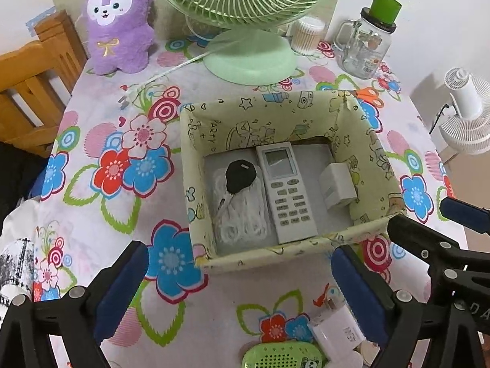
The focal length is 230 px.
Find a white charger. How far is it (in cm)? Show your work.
Location: (338, 188)
Edges: (330, 163), (342, 205)
Size in pixels = sqrt((342 - 330)^2 + (205 - 163)^2) = 44 px
Actual size: about 5.0 cm
Distance from the camera = focal length * actual size / size in pixels = 230 * 5.0 / 44 = 26.1 cm
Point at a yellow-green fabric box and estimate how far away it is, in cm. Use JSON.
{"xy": [288, 248], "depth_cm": 16.4}
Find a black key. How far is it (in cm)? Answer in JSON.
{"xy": [241, 176], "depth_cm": 24.6}
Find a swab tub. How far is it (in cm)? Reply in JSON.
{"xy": [307, 33], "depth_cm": 37.5}
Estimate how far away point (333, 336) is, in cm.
19.2
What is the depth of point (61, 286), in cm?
21.4
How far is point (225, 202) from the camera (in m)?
0.252
